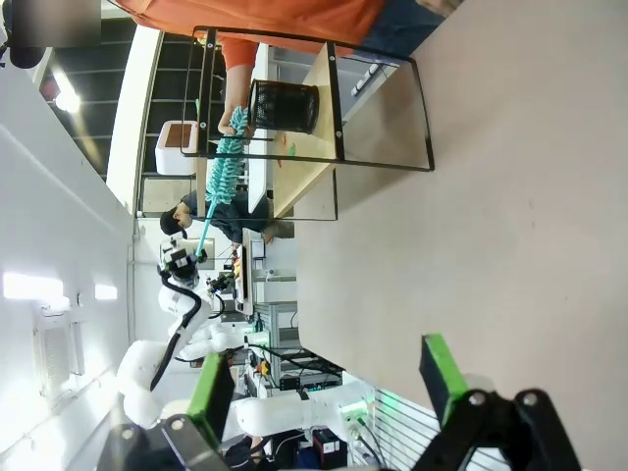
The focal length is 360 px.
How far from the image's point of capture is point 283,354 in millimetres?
2548

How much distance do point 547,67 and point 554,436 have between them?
14.96 inches

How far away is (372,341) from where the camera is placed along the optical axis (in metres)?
0.71

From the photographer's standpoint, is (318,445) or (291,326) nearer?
(318,445)

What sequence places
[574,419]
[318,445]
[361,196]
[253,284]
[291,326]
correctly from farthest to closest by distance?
[291,326]
[253,284]
[318,445]
[361,196]
[574,419]

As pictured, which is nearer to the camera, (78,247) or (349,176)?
(349,176)

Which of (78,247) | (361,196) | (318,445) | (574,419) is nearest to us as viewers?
(574,419)

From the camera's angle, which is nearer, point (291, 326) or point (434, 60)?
point (434, 60)

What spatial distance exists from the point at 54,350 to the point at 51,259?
0.81 metres

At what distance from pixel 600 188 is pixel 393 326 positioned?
0.45 m

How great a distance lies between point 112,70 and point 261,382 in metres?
5.67

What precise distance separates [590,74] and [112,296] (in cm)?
505.5

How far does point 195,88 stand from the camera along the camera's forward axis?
17.943ft

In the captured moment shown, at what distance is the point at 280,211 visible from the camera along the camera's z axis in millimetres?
782

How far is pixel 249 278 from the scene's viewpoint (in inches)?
92.74

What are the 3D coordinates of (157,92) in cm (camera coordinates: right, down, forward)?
(-269.6, -257.3, 526.5)

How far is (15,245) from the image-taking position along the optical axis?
190.1cm

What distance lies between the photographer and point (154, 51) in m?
5.19

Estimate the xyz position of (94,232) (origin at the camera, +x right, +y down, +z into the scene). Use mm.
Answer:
(-2608, -128, 3626)

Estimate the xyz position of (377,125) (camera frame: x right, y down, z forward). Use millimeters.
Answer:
(125, -236, 674)

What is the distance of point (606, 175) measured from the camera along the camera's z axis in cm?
24.3

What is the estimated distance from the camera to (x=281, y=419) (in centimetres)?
91.3

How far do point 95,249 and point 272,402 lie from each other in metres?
3.75
